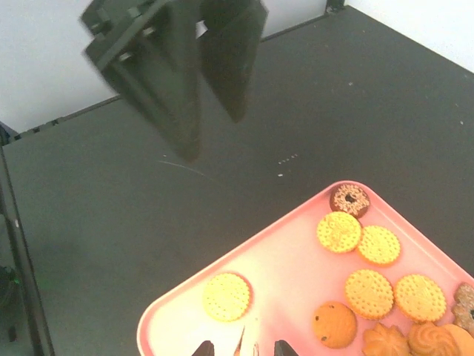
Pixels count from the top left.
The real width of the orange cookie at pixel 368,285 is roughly 4.7 cm.
